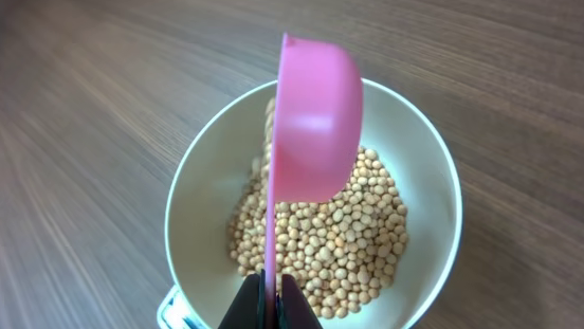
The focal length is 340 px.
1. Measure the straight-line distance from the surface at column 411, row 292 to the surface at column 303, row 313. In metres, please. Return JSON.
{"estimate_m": 0.134}
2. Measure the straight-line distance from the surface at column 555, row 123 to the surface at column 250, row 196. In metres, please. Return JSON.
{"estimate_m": 0.235}
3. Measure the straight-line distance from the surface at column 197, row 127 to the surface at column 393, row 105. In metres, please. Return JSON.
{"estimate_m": 0.235}
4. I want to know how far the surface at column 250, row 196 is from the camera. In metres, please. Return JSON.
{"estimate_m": 0.252}
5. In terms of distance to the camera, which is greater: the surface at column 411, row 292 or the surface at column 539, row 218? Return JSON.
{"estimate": "surface at column 539, row 218"}
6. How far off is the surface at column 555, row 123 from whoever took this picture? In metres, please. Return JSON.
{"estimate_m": 0.267}
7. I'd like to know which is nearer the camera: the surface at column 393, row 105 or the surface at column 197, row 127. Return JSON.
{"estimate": "surface at column 393, row 105"}
